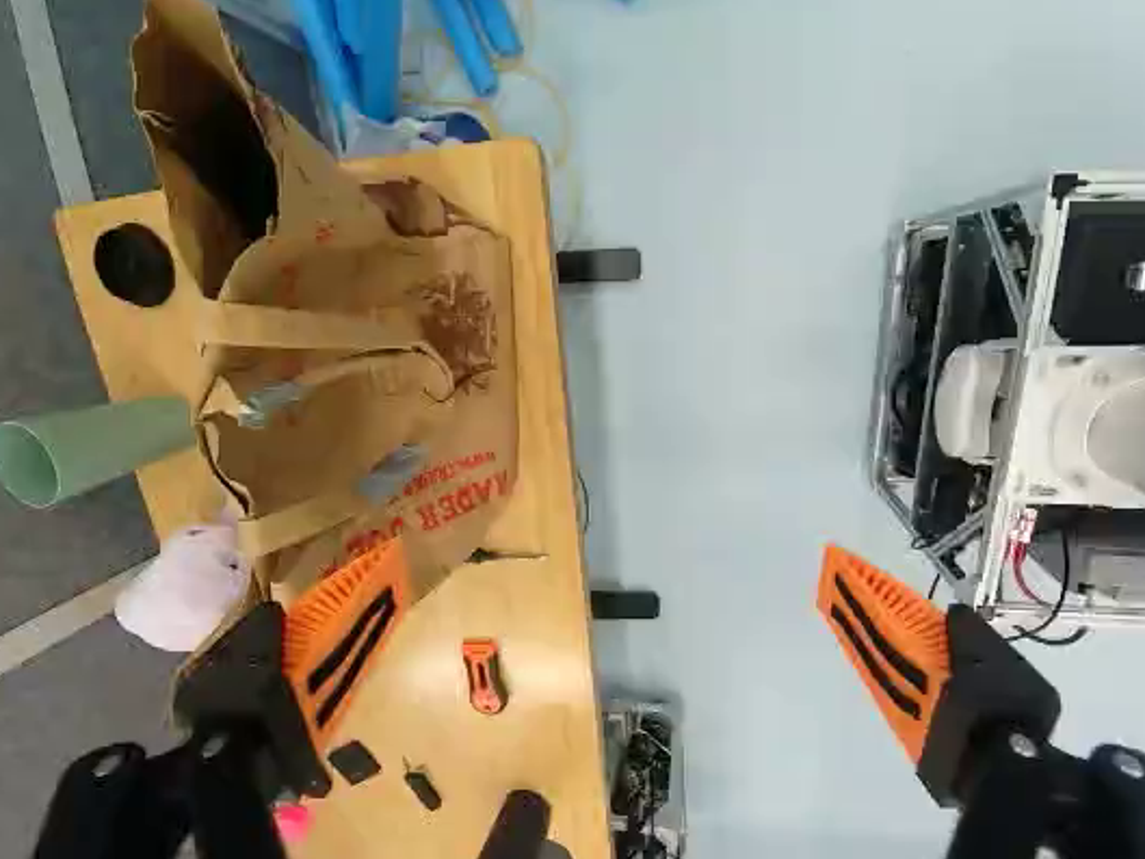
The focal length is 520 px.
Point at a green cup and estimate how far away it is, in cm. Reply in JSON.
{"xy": [100, 435], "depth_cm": 51.7}
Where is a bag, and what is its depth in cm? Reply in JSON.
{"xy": [356, 403], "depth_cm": 38.4}
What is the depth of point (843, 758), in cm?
142.5
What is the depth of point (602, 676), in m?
1.477
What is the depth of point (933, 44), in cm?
93.2
